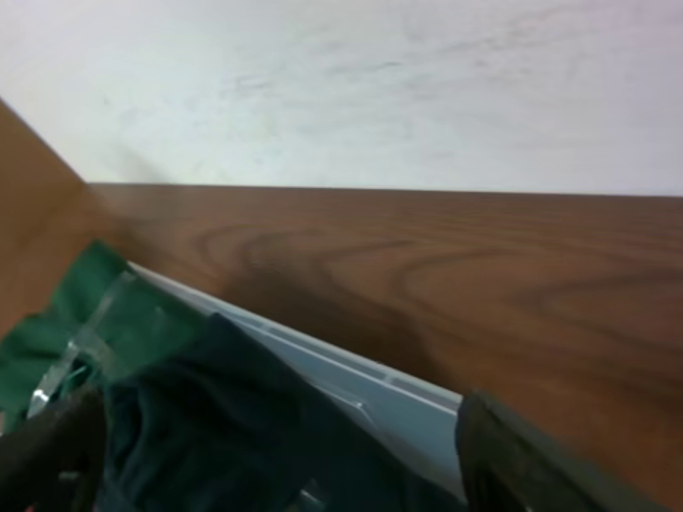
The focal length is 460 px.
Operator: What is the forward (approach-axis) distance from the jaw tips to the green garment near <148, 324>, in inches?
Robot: ~7 inches
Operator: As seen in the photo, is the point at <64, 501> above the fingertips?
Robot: no
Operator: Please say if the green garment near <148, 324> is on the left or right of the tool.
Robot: left
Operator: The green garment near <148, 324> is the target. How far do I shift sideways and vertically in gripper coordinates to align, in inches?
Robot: left: 3 inches, down: 4 inches
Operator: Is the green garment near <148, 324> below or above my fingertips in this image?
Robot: above
